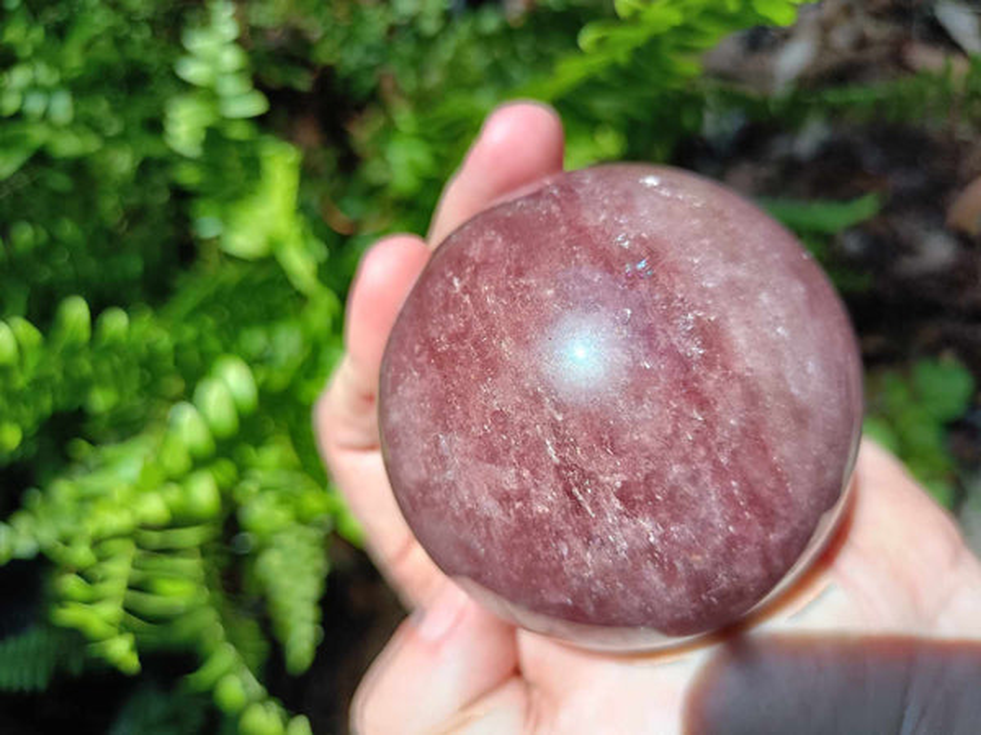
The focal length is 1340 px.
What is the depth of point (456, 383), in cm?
20.7
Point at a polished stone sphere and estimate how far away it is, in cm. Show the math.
Location: (622, 407)
Edge pixels: (396, 495), (847, 319)
Size in the image = √((847 − 396)² + (495 − 319)²) = 484 px
Physical size ≈ 7.4 cm
Distance from the camera = focal length × physical size / size in the image = 1340 × 7.4 / 484 = 20.5 cm
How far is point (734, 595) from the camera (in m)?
0.204
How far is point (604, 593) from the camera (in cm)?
20.2
